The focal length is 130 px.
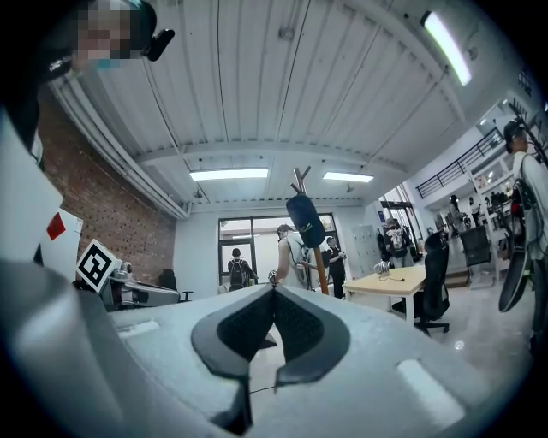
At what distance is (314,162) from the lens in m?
2.237

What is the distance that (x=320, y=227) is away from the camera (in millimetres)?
572

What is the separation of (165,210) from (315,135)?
3389 mm

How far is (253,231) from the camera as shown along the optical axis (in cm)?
350.5

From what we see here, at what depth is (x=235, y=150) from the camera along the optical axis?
1.603 m

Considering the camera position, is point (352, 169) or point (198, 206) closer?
point (352, 169)

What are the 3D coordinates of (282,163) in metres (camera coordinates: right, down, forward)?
(0.118, -1.043, 2.225)

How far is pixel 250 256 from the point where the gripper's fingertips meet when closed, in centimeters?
335.9

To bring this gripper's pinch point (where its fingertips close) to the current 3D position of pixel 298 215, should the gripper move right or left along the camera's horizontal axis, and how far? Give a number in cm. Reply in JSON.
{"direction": "right", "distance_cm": 10.6}

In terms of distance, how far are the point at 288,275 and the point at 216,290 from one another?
2517 millimetres

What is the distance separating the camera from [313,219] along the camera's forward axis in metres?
0.566

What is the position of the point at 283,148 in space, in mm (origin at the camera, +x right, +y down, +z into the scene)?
(107, -1059, 1728)

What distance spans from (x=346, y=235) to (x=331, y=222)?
2.024 feet

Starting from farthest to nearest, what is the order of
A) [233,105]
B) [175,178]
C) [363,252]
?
[363,252], [175,178], [233,105]

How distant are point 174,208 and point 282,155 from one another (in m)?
2.523

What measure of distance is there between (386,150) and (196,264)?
497.1 cm

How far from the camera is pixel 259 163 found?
2167 millimetres

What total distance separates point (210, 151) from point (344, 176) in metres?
2.267

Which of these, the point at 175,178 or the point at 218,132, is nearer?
the point at 218,132

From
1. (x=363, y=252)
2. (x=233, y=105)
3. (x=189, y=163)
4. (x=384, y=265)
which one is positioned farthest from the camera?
(x=363, y=252)

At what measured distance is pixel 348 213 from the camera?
12.861 feet

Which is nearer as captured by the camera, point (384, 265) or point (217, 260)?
point (384, 265)

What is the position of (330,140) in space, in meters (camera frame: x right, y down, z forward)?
(0.860, -1.295, 1.792)

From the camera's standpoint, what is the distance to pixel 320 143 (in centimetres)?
184.0

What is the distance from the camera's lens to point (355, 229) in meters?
3.187

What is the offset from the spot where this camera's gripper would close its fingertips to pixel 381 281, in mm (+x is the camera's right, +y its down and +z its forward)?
(1304, 687, 1146)

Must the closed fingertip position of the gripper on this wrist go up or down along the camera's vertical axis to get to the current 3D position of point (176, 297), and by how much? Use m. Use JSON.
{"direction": "down", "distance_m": 0.098}
